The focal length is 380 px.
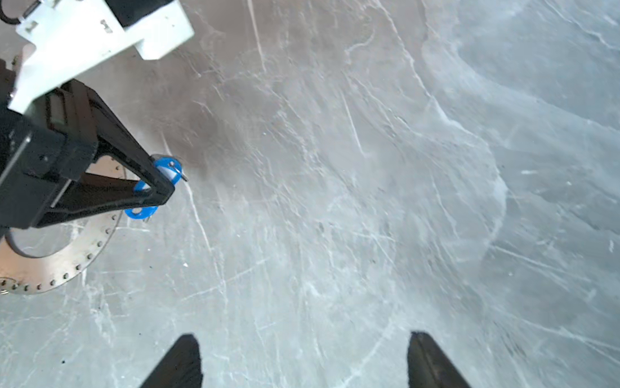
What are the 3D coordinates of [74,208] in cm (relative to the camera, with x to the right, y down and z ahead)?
(-13.5, 0.6, 21.8)

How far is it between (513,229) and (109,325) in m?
0.313

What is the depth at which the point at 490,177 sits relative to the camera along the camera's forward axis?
302 mm

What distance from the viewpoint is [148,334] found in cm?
30.1

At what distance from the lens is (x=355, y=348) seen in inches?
10.96

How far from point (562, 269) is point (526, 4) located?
0.234 m

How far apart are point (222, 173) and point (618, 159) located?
0.316 m

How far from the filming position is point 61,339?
30.8 cm

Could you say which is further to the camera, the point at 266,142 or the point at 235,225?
the point at 266,142

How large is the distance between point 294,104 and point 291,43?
0.069 metres

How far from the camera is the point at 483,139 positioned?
31.3 cm

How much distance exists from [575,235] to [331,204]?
0.578ft

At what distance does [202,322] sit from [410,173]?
0.635 ft

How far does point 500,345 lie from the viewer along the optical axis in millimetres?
267

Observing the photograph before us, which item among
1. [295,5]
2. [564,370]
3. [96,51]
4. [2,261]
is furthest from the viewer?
[295,5]

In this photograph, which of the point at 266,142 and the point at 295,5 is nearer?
the point at 266,142

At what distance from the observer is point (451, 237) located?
292mm

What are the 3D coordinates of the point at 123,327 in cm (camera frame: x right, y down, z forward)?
(-14.3, 9.3, 30.5)

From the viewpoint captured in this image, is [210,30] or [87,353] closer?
[87,353]

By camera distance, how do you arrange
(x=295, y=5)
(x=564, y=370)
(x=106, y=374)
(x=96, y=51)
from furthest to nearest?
(x=295, y=5), (x=106, y=374), (x=564, y=370), (x=96, y=51)

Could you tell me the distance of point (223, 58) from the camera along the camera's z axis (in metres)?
0.378

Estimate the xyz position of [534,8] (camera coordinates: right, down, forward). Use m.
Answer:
(0.215, -0.167, 0.347)

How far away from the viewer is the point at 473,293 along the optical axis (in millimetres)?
279
